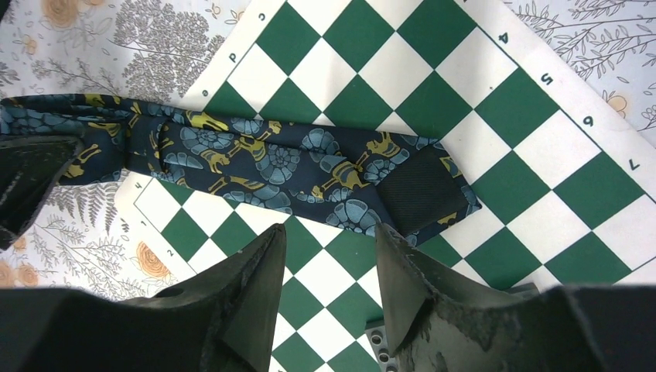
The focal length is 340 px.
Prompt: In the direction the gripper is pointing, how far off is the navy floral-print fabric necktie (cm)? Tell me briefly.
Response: Still 7.5 cm.

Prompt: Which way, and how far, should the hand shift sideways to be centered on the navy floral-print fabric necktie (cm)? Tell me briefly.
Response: I'd say 1.5 cm to the right.

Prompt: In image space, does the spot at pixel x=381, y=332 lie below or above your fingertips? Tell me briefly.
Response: The spot at pixel x=381, y=332 appears below the fingertips in the image.

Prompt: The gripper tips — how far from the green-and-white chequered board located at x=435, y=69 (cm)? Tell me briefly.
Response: Distance is 14.2 cm.

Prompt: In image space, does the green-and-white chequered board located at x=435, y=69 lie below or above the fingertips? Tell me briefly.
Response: In the picture, the green-and-white chequered board located at x=435, y=69 is above the fingertips.

